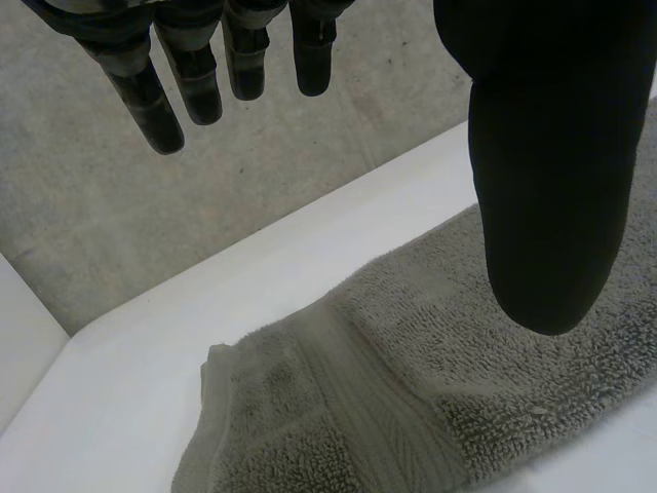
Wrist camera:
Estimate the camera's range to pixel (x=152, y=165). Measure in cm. 61.0 cm
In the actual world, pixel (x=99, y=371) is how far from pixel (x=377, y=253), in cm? 32.4 cm
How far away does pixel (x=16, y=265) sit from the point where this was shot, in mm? 587 mm
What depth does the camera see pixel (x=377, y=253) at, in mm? 391 mm
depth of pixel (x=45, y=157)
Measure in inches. 22.3 in
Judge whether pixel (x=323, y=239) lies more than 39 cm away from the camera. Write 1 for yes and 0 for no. 1
